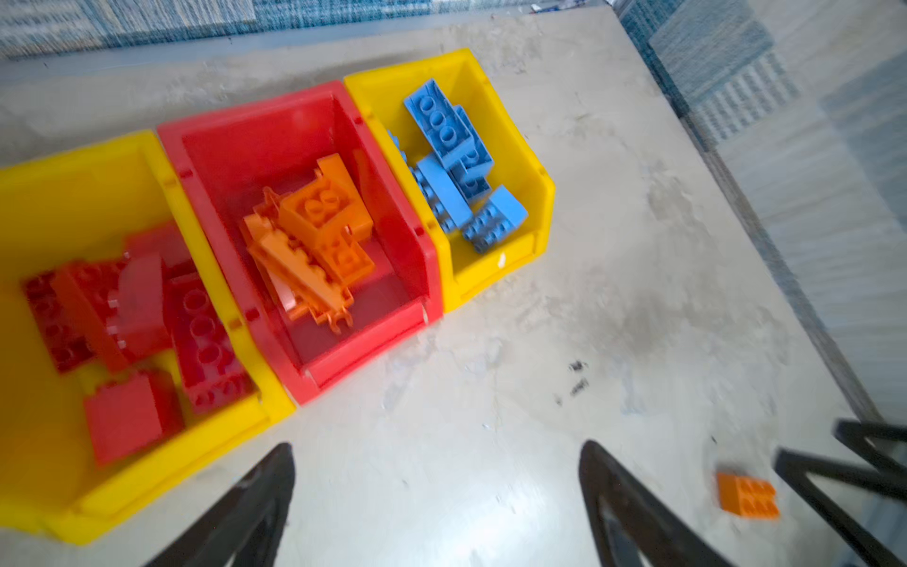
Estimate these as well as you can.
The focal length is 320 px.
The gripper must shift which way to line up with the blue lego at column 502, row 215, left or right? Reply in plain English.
Right for the blue lego at column 502, row 215.
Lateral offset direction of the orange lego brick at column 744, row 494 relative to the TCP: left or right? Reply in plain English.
The orange lego brick at column 744, row 494? right.
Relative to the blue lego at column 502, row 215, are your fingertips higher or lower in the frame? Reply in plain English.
In the frame, the fingertips appear lower than the blue lego at column 502, row 215.
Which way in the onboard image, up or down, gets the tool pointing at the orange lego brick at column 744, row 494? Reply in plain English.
Down from the camera's view.
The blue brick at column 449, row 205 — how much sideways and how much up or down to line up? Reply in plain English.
Move the gripper 0.009 m to the right and 0.014 m up.
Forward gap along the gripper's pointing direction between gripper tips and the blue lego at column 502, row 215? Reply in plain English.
0.186 m from the fingertips.
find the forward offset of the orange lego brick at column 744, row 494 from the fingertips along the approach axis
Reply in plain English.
Approx. 0.122 m.
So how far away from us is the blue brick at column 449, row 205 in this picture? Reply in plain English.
Depth: 0.275 m.
